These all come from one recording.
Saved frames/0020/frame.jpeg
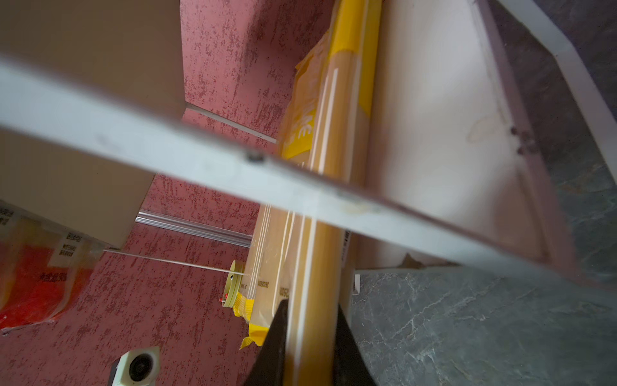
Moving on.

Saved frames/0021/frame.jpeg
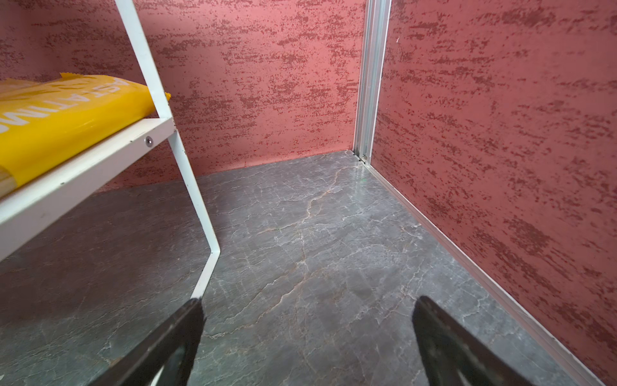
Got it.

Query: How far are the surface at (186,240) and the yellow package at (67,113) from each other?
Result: About 0.20 m
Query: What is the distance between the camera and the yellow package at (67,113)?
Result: About 0.13 m
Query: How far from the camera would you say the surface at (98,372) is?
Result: About 0.18 m
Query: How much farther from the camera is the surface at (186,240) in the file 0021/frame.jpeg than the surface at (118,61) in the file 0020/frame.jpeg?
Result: 0.15 m
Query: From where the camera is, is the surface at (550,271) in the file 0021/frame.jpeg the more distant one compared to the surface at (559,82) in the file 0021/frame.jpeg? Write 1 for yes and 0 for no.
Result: 1
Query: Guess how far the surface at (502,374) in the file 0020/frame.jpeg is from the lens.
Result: About 0.17 m
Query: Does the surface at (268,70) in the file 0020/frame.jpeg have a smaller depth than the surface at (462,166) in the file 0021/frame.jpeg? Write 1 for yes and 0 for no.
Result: 0
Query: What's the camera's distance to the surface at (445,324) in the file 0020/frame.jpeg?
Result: About 0.22 m
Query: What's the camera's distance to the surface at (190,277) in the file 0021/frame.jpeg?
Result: About 0.25 m
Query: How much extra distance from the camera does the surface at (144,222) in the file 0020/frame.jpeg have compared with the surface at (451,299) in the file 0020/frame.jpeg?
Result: About 0.55 m
